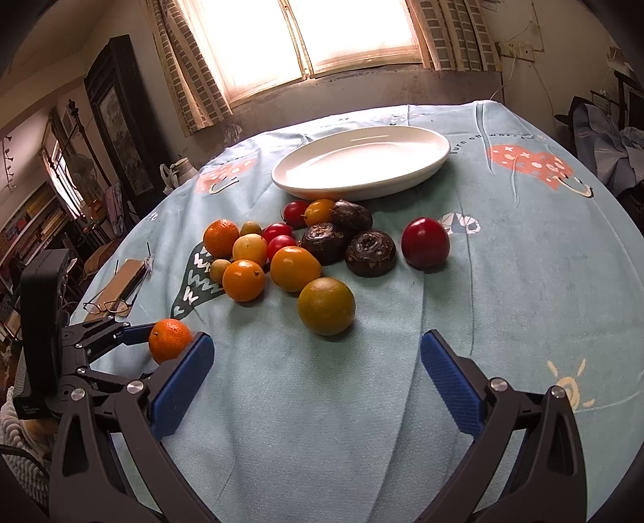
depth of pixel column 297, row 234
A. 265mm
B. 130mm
A
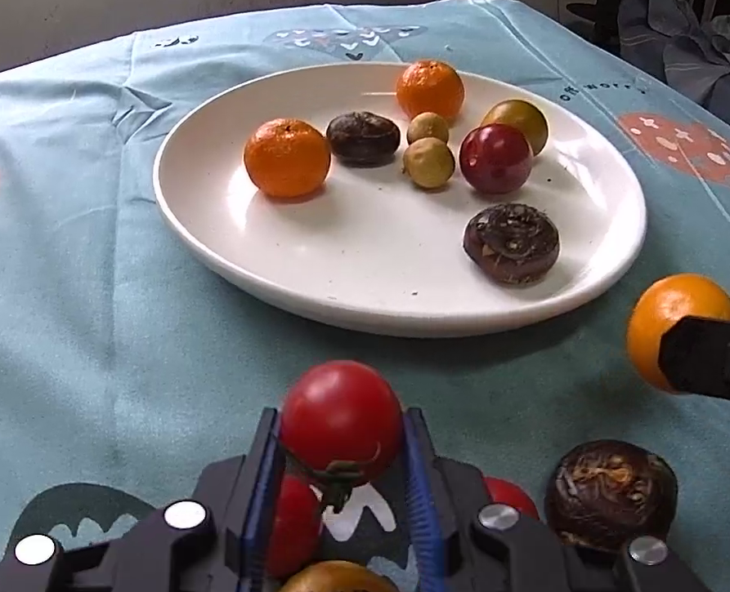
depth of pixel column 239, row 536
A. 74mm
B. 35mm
A
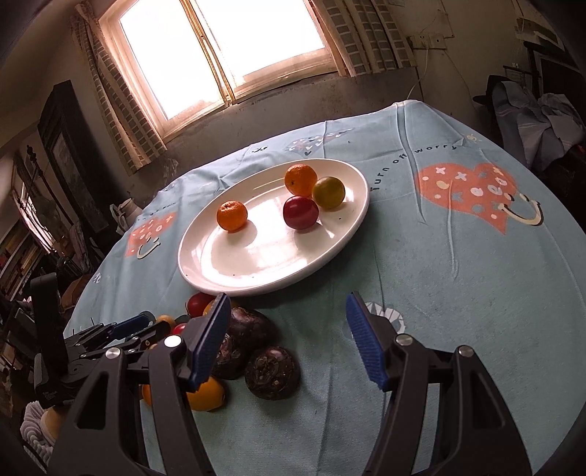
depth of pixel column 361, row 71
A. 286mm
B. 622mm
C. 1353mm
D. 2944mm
B
